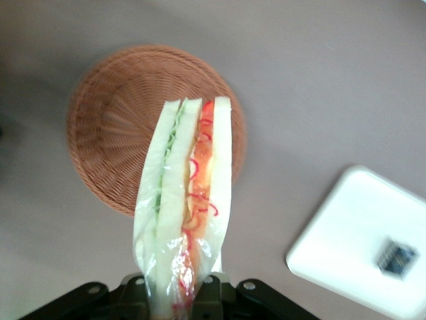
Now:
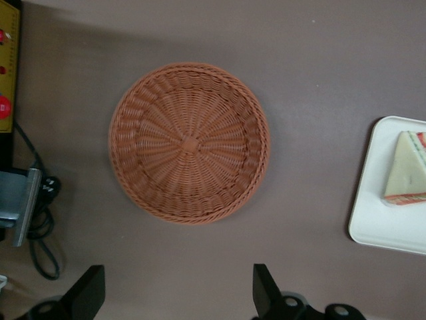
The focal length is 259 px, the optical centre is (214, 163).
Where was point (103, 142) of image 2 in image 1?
[64, 103]
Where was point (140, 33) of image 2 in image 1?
out of view
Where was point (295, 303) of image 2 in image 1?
on the gripper
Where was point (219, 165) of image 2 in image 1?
hidden
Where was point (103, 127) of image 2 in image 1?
[67, 86]
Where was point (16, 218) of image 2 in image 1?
out of view
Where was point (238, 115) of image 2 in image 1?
hidden
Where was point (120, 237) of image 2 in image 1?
[61, 205]
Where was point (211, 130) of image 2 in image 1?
hidden
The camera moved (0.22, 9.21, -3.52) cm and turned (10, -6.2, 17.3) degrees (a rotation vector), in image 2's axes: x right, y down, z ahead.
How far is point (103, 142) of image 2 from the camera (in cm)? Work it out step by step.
Same point in image 1: (64, 103)
Lens distortion: small
Without the rotation = (64, 103) rotated by (-10, 6.2, -17.3) degrees = (97, 190)
Shift in y = 190 - 142 = 48 px
Pixels from centre = 190 - 163 = 27 px
Depth = (focal length * move down - pixels from centre * move ahead) / shift = (259 * 9.21 - 27 * (-3.52)) / 48 = (2385.39 - (-95.04)) / 48 = 2480.43 / 48 = 51.7 cm
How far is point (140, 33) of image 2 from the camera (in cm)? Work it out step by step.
Same point in image 1: out of view, so can't triangulate
Depth by eye ≈ 49.3 cm
